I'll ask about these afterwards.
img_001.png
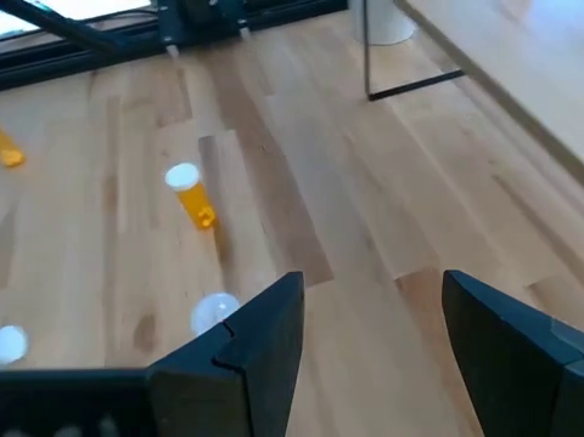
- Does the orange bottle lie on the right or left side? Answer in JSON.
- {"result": "left"}
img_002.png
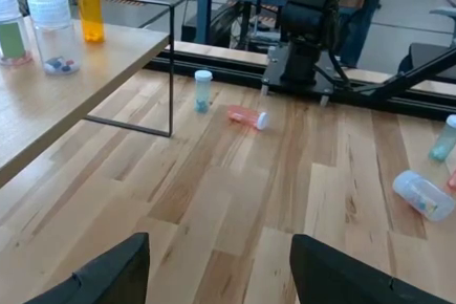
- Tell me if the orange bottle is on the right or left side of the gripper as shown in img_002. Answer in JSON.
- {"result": "left"}
